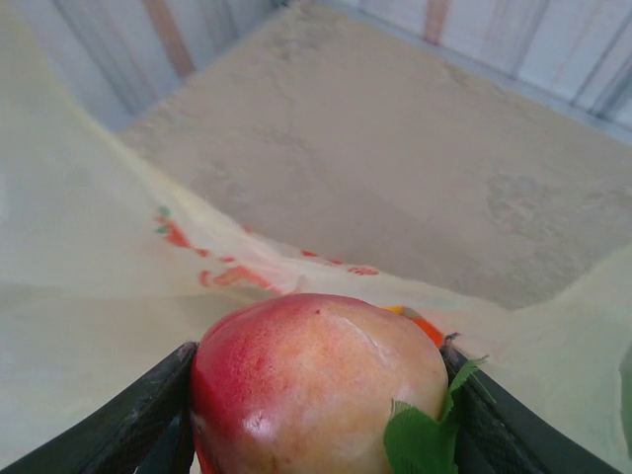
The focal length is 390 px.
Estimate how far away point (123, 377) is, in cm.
39.5
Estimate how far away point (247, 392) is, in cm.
7.7
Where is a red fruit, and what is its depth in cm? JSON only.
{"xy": [297, 375], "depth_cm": 7.6}
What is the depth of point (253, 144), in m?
0.525
